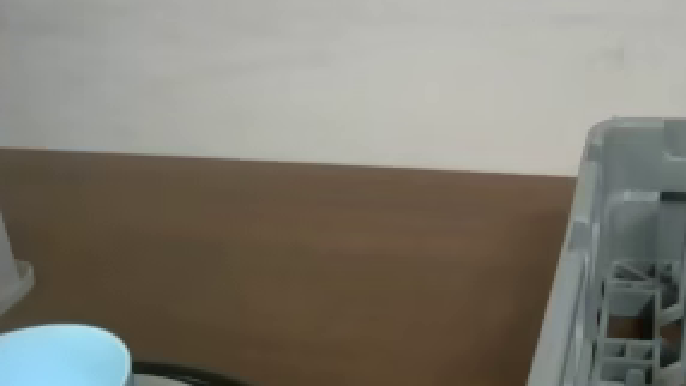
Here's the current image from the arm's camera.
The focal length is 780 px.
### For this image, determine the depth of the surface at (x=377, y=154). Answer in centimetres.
I'd say 67.2 centimetres.

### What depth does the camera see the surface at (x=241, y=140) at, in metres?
The depth is 0.720 metres.

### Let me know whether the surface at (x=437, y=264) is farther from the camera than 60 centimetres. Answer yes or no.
no

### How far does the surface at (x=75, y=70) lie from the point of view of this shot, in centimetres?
Depth: 76.1 centimetres.

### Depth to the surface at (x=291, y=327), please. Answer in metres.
0.463 metres from the camera.

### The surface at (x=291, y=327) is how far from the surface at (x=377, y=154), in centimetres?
I'd say 24.4 centimetres.

